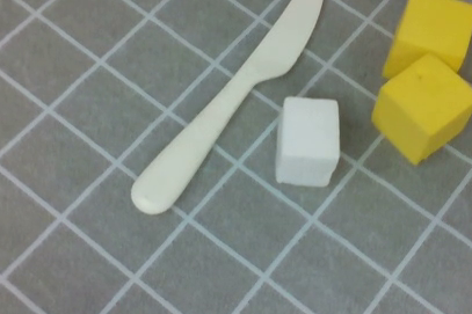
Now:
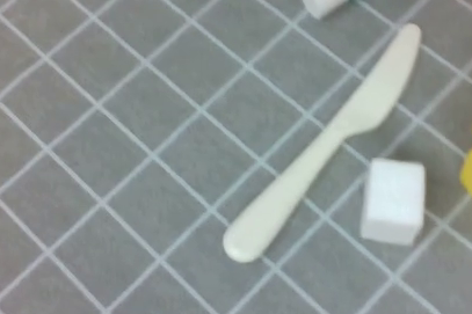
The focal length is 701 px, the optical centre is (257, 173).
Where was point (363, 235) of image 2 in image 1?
[278, 179]
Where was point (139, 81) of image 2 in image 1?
[30, 33]
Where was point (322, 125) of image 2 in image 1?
[231, 73]
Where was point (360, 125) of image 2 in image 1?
[269, 72]
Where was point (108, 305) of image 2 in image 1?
[3, 270]
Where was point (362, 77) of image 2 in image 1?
[269, 25]
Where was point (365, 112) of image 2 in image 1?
[274, 59]
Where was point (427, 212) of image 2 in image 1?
[341, 153]
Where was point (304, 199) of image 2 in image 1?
[215, 147]
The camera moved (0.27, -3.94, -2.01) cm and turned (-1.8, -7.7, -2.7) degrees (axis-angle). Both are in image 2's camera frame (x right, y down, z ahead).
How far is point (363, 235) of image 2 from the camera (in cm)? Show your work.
Match in image 1: (278, 179)
Lens distortion: small
Without the rotation = (278, 179) rotated by (1.8, 7.7, 2.7) degrees = (373, 160)
Shift in y = 160 - 235 = -75 px
Pixels from centre = 160 - 173 = -13 px
Depth = (focal length × move down - pixels from centre × move ahead) / shift = (701 × (-3.94) - (-13) × (-2.01)) / (-75) = (-2761.94 - 26.13) / (-75) = -2788.07 / (-75) = 37.2 cm
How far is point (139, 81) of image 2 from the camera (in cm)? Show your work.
Match in image 1: (30, 33)
Lens distortion: small
Without the rotation = (30, 33) rotated by (1.8, 7.7, 2.7) degrees = (136, 7)
Shift in y = 7 - 81 = -74 px
Pixels from centre = 7 - 173 = -166 px
Depth = (focal length × move down - pixels from centre × move ahead) / shift = (701 × (-3.94) - (-166) × (-2.01)) / (-74) = (-2761.94 - 333.66) / (-74) = -3095.6 / (-74) = 41.8 cm
